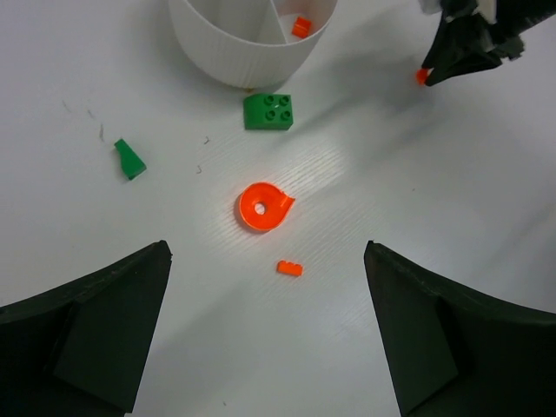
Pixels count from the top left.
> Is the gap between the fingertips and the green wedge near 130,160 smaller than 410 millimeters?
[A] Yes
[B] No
A
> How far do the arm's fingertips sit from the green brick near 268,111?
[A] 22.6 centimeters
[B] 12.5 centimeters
A
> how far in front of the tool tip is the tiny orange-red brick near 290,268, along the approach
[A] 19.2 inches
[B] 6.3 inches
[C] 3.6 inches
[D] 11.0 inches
C
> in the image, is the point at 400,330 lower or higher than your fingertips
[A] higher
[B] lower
B
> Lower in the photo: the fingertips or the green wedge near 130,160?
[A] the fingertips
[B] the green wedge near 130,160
A
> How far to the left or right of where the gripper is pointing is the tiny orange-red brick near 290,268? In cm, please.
right 1.7 centimeters
